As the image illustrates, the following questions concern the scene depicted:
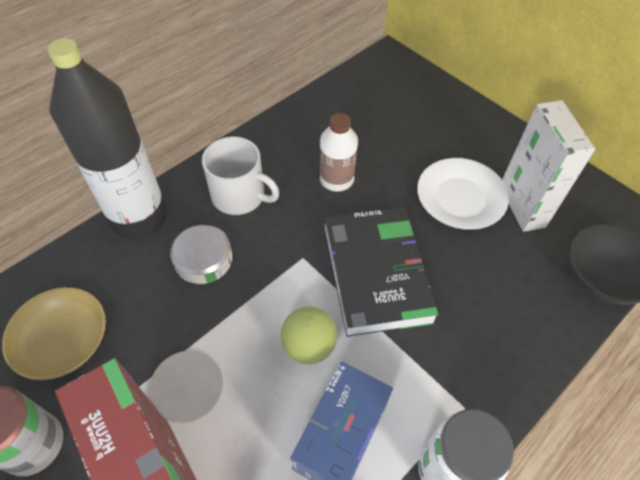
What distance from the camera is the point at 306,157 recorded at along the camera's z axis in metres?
0.92

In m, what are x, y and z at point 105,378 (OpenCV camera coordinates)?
(-0.190, 0.123, 0.480)

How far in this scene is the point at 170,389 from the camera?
695 millimetres

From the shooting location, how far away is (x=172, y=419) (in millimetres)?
674

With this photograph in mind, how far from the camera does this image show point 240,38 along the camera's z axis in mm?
2462

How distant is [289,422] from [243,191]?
13.30 inches

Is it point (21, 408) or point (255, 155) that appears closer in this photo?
point (21, 408)

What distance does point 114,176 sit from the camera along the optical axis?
0.71 m

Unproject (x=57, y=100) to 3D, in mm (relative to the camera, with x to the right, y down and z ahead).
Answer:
(-301, -160, 623)

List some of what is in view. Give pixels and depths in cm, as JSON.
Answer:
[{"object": "mug", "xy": [236, 164], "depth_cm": 87.8}, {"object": "book", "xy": [378, 272], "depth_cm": 76.6}]

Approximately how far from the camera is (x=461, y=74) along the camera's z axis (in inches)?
40.29

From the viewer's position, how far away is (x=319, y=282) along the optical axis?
2.586ft

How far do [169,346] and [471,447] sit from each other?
1.336 feet

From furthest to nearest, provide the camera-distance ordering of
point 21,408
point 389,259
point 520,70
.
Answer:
point 520,70, point 389,259, point 21,408

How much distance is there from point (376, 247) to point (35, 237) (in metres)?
1.50

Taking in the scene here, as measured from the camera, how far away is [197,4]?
2600mm

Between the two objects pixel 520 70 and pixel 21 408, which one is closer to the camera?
pixel 21 408

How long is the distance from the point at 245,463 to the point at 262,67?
1.99m
